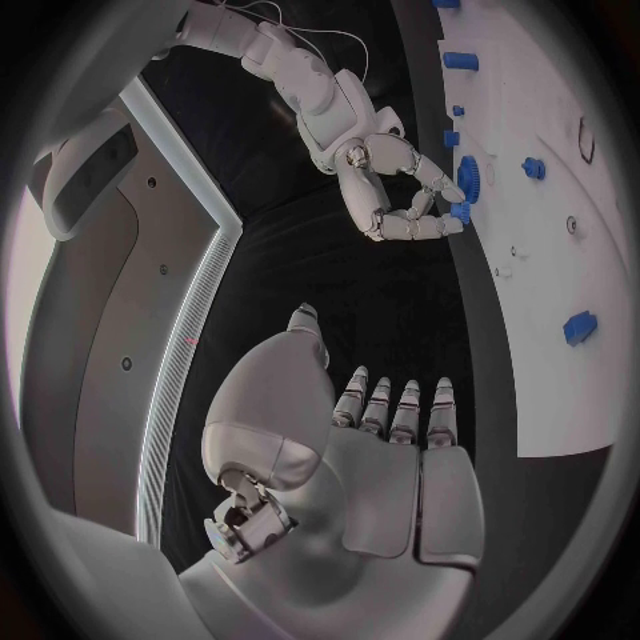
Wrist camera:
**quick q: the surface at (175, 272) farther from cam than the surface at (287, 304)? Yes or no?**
Yes

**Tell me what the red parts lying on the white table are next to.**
The parts on the white table are blue, not red.

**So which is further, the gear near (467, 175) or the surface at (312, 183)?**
surface at (312, 183)

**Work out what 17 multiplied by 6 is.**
102.

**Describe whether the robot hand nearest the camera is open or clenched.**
The nearest robot hand is open, with its fingers extended.

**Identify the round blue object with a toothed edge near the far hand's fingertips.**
A gear.

